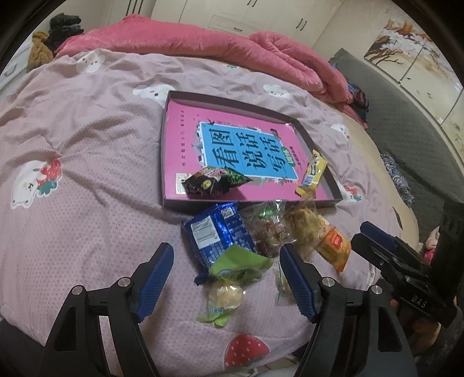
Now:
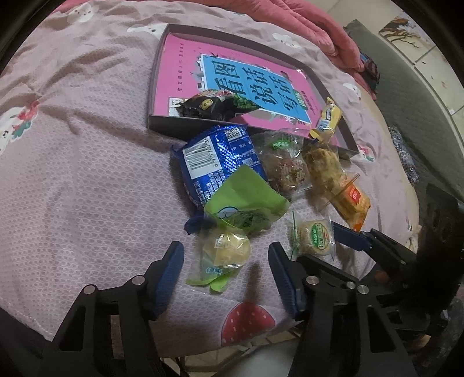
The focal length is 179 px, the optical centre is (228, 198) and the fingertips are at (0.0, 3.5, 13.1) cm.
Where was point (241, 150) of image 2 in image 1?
[233, 225]
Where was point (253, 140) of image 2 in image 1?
[243, 214]
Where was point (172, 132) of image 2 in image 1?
[181, 209]
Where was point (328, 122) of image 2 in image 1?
[313, 177]
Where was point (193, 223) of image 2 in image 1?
[200, 278]
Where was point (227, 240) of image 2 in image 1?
[225, 290]
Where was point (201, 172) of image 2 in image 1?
[205, 243]
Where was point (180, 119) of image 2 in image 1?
[187, 202]
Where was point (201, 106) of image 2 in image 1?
[202, 186]
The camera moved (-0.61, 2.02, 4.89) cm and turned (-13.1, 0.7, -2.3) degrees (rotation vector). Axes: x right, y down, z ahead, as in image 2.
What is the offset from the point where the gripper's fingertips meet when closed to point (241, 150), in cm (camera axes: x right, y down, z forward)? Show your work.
Match in image 1: (233, 225)
Lens distortion: small
Corrected for the turn = (233, 225) rotated by (13.1, -0.7, 2.3) degrees = (231, 184)
Parallax in y = 184 - 150 = 34 px
Pixels from centre = 184 - 198 = -14 px
Depth = (focal length * move down - pixels from centre * move ahead) / parallax = (179 * 2.02 - (-14) * 4.89) / 34 = (361.58 - (-68.46)) / 34 = 430.04 / 34 = 12.6 cm
Right of the camera = (x - centre x) * depth / focal length = (241 - 228) * 12.6 / 179 = 0.9 cm
Down from the camera = (y - centre y) * depth / focal length = (150 - 198) * 12.6 / 179 = -3.4 cm
Offset = (right, down, depth) - fingertips = (0.9, -3.4, 12.6) - (0.0, 3.5, 13.1) = (0.9, -6.9, -0.5) cm
Would closing now pinch that exact spot? no
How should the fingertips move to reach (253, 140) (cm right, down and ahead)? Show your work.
Match in image 1: (243, 214)
Lens distortion: too large to triangulate
Depth ~ 14.4 cm
Right of the camera ~ 2.1 cm
Down from the camera ~ -4.9 cm
Offset = (right, down, depth) - fingertips = (2.1, -4.9, 14.4) - (0.0, 3.5, 13.1) = (2.1, -8.4, 1.3) cm
Would closing now pinch that exact spot? no
